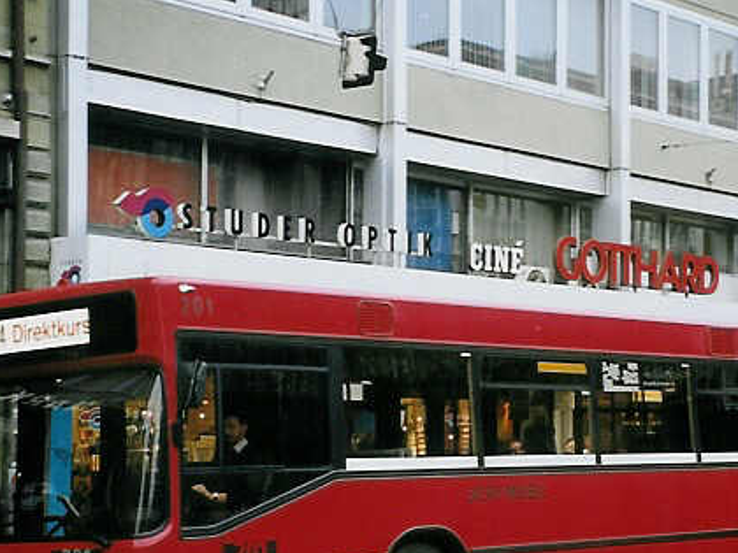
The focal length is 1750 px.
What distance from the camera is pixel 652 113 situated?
26.4m

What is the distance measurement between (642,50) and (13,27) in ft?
36.7

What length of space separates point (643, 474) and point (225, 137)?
7.67m

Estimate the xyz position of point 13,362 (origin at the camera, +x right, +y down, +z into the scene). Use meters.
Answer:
(-2.44, 0.60, 12.27)

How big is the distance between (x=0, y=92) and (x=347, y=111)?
502 centimetres

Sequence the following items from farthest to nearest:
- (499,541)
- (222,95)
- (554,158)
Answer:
(554,158) → (222,95) → (499,541)

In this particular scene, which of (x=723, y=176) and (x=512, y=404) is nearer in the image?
(x=512, y=404)

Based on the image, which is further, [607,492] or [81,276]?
[81,276]

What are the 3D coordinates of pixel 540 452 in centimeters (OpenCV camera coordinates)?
(141, 145, 1429)

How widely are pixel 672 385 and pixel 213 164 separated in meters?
7.09

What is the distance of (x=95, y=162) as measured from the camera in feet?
63.3

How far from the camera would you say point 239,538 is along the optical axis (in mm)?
11798

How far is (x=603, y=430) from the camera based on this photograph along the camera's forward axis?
15.0 metres

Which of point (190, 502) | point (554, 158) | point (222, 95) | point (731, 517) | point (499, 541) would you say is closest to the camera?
point (190, 502)

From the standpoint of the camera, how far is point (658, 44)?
26.6 meters

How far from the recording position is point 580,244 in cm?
2405

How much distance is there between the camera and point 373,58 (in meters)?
20.6

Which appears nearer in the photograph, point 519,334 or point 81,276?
point 519,334

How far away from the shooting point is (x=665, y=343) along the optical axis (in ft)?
51.6

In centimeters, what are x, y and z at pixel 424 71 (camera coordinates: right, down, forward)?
(72, -267, 2276)

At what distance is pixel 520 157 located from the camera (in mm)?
24251

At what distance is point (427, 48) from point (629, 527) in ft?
31.3

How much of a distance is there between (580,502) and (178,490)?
4.32 meters
